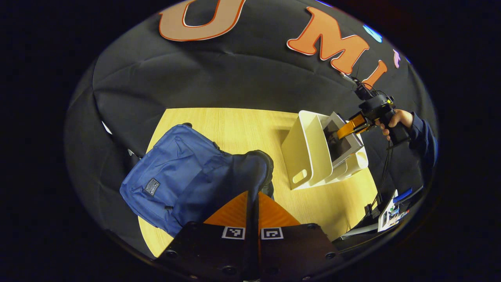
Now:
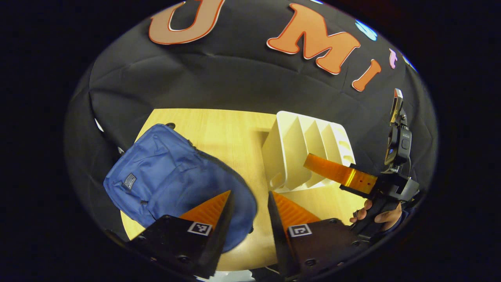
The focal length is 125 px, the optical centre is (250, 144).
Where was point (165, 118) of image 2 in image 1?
[180, 118]
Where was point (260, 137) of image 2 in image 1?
[279, 135]
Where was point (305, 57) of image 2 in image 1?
[321, 58]
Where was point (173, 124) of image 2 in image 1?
[189, 124]
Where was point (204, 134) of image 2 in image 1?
[223, 133]
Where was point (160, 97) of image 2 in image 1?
[173, 97]
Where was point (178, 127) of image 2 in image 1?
[195, 128]
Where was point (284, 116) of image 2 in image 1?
[305, 115]
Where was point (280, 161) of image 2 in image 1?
[305, 158]
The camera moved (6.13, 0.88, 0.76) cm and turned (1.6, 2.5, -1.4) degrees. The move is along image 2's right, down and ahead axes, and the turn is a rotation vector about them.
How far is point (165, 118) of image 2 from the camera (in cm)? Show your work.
Match in image 1: (180, 118)
Lens distortion: too large to triangulate
Depth by eye ≈ 48.9 cm
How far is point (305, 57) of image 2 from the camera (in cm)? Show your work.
Match in image 1: (321, 58)
Lens distortion: too large to triangulate
Depth by eye ≈ 33.1 cm
